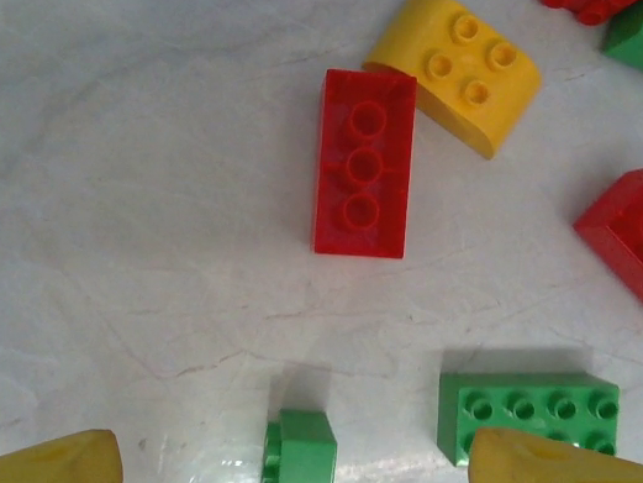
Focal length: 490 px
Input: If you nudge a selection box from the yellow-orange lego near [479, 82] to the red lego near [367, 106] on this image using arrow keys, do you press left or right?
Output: left
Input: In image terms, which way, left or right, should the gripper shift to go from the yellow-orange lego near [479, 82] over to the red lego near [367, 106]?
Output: left
